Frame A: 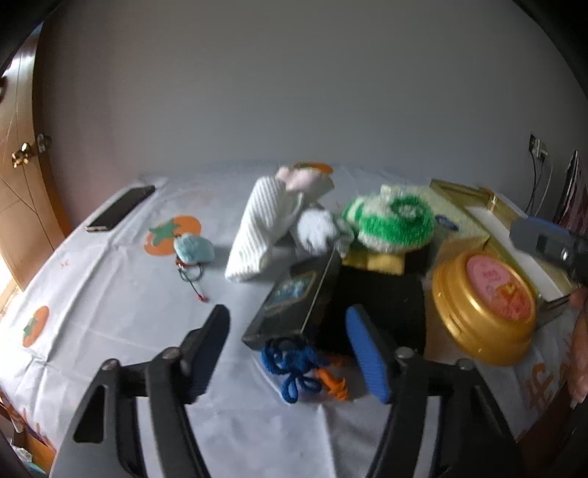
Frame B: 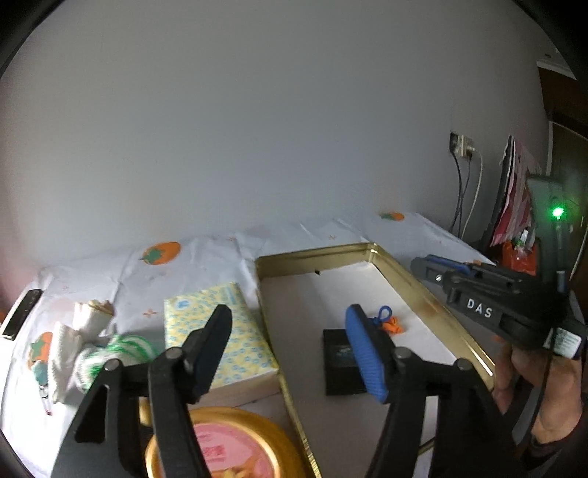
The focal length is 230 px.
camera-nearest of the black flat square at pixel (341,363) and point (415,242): black flat square at pixel (341,363)
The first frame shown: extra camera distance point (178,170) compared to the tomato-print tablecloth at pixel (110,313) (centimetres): 33.3
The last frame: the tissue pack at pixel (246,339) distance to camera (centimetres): 18.7
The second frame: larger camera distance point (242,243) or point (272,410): point (242,243)
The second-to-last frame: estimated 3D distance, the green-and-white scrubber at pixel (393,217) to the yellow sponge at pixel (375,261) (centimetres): 5.0
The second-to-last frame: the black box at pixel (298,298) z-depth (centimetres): 14.3
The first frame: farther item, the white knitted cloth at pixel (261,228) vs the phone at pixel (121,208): phone
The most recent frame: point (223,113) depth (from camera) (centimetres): 37.6
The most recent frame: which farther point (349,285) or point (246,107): point (246,107)
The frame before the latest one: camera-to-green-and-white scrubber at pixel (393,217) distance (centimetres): 15.4
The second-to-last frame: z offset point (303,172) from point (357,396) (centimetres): 12.6
